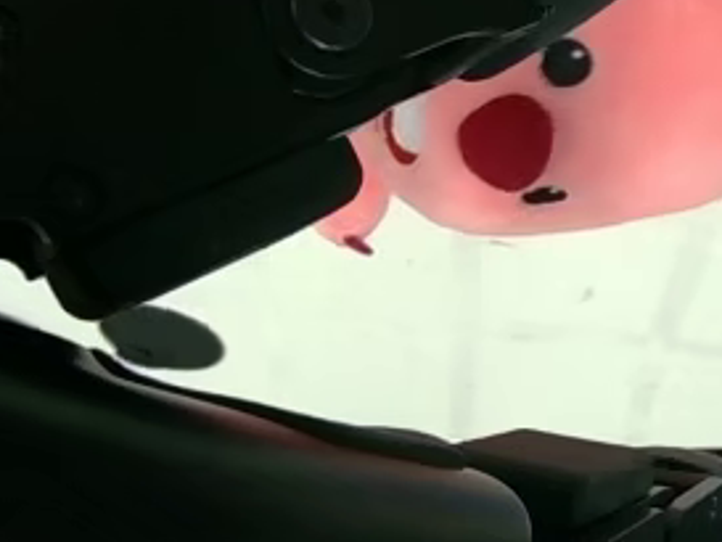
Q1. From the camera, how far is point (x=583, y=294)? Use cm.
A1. 39.6

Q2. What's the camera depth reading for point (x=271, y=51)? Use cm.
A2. 8.3

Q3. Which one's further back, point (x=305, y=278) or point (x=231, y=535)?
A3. point (x=305, y=278)

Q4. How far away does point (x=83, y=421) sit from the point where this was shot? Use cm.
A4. 6.5

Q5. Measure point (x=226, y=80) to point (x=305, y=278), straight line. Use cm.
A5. 33.7

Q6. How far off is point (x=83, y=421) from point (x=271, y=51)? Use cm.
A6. 3.3

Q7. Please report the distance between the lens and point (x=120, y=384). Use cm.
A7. 7.1

